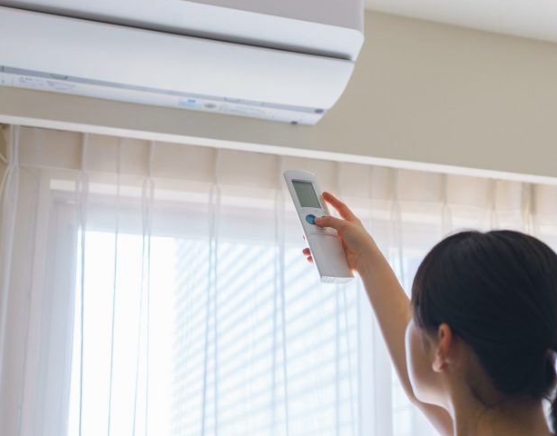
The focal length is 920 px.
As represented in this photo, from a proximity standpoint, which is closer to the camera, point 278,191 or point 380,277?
point 380,277

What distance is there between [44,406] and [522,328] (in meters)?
1.36

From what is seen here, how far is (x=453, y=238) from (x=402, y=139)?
1.26 m

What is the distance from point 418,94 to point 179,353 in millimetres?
859

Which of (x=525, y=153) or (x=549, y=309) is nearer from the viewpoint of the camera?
(x=549, y=309)

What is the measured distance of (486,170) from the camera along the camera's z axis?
2305mm

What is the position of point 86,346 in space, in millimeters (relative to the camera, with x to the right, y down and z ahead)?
(-422, 284, 2065)

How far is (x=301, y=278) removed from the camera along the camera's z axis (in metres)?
2.26

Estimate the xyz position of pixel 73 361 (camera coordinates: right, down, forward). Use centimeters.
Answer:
(-45, 31, 205)

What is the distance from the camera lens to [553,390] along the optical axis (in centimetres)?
98

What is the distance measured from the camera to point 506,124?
2349 millimetres

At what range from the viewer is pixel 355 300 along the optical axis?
228 centimetres

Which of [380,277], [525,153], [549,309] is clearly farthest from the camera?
[525,153]

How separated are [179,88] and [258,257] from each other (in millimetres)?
489

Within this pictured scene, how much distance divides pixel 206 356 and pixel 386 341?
2.67ft

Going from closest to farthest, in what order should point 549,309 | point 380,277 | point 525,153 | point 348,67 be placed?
1. point 549,309
2. point 380,277
3. point 348,67
4. point 525,153

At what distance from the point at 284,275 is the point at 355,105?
17.5 inches

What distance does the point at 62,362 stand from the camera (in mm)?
2056

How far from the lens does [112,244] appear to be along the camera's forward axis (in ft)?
7.04

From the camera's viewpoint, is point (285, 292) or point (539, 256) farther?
point (285, 292)

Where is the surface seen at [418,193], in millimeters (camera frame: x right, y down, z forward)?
(373, -66, 2444)

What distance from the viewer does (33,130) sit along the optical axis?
2.14 m

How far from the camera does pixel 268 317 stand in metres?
2.20
